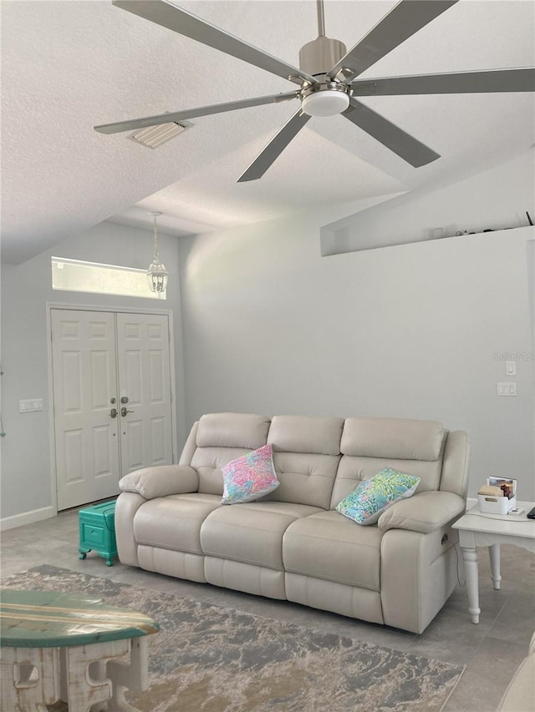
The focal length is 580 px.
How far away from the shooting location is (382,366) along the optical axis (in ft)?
17.6

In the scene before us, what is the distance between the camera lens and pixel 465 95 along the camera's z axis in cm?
352

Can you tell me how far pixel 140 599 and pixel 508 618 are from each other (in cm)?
202

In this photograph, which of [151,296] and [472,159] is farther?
[151,296]

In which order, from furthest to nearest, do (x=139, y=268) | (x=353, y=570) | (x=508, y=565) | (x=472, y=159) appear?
1. (x=139, y=268)
2. (x=472, y=159)
3. (x=508, y=565)
4. (x=353, y=570)

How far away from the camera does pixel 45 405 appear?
530 centimetres

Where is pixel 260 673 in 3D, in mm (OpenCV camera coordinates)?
(-31, 1390, 2545)

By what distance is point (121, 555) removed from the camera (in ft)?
12.8

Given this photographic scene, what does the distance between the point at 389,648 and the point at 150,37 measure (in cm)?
286

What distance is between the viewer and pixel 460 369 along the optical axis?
4938mm

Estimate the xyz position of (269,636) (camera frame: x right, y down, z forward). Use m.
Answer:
(0.01, 1.39, 2.87)

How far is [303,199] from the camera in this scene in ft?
17.8

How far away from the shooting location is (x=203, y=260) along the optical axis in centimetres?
669

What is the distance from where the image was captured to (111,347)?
5.96 meters

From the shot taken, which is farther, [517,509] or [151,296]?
[151,296]

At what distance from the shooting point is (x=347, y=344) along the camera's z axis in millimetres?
5598

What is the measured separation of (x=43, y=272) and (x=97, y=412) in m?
1.45

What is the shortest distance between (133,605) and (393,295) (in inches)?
133

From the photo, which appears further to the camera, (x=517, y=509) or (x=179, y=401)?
(x=179, y=401)

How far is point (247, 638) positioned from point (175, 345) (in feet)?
14.2

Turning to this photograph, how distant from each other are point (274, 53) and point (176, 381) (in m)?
4.54

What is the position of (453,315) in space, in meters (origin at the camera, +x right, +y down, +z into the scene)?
(1.59, -0.34, 4.96)

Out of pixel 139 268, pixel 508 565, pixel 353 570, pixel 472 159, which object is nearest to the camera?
pixel 353 570
